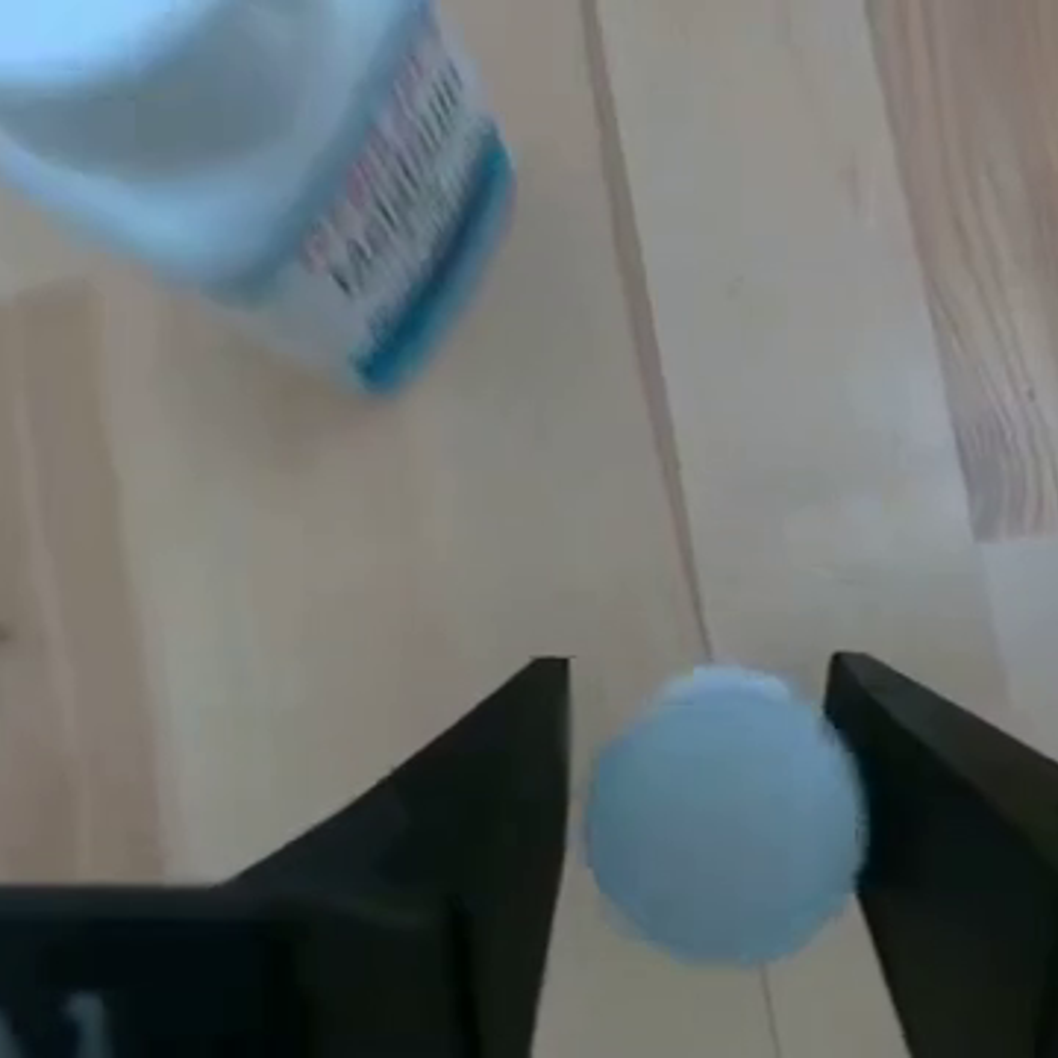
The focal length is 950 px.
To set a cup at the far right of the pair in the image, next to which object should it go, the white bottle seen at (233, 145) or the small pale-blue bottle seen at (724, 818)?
the small pale-blue bottle
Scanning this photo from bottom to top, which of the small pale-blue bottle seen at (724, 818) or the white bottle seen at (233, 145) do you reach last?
the white bottle
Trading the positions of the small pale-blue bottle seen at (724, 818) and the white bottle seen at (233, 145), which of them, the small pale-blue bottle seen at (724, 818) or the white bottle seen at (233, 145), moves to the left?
the small pale-blue bottle
